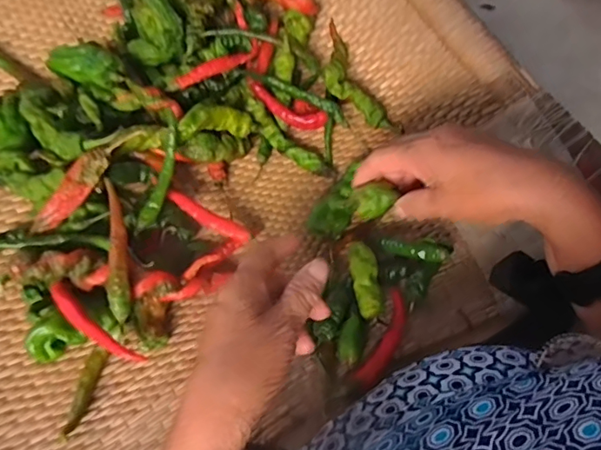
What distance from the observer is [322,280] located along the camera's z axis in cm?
33.9

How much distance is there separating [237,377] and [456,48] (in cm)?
37.5

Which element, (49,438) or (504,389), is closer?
(504,389)

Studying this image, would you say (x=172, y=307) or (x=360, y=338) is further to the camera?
(x=172, y=307)

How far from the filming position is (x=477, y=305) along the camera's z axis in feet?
1.342

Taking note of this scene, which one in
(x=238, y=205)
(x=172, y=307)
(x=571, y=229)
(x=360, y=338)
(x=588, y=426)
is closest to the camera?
(x=588, y=426)

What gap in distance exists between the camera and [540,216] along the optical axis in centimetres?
30.4

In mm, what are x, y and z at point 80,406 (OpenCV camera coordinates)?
(-159, 135, 415)

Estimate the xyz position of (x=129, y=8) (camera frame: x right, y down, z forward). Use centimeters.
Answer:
(-17.0, -22.2, 56.3)

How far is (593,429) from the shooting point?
0.684 feet

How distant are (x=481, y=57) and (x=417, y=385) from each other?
31.8 centimetres

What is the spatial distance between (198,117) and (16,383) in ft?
0.826

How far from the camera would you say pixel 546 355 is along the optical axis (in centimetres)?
31.7

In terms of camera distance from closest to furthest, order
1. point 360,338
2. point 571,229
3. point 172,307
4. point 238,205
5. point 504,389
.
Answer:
point 504,389
point 571,229
point 360,338
point 172,307
point 238,205

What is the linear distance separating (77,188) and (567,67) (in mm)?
1077

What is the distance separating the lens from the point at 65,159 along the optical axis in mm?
465

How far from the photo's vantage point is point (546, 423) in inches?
8.85

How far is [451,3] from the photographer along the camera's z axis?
18.96 inches

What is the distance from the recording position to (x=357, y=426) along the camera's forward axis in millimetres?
329

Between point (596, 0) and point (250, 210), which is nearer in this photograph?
point (250, 210)

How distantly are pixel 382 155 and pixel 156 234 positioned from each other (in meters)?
0.214

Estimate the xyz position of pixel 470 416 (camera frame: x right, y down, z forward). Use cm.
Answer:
(8.8, 9.9, 25.5)

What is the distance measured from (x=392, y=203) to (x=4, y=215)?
353 millimetres
